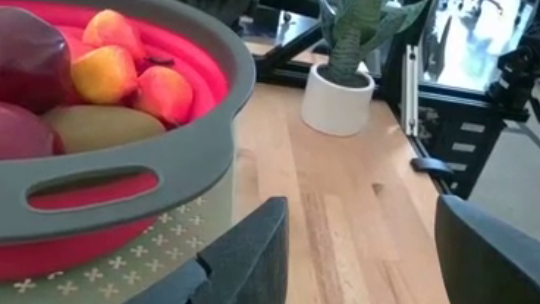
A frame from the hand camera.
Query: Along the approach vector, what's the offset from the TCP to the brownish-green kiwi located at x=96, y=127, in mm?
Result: approx. 97 mm
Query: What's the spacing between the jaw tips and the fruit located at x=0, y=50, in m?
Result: approx. 0.158 m
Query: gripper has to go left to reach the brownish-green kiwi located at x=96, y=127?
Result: yes
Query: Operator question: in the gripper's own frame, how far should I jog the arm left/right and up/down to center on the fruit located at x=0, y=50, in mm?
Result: left by 132 mm, up by 22 mm
